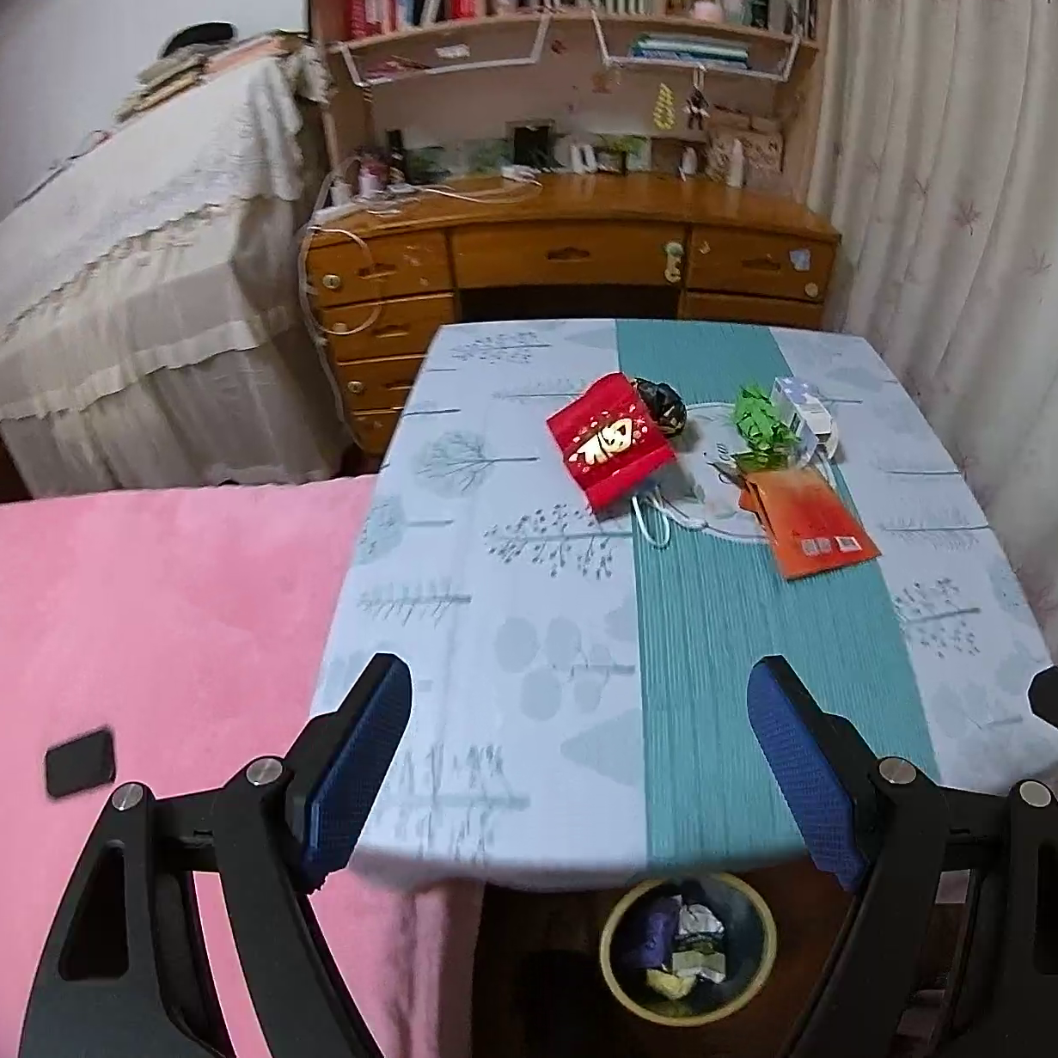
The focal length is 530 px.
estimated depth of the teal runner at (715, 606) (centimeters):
41.9
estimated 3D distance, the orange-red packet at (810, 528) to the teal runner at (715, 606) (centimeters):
12.5
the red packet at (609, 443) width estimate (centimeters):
9.3
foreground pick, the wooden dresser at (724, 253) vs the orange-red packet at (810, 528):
orange-red packet
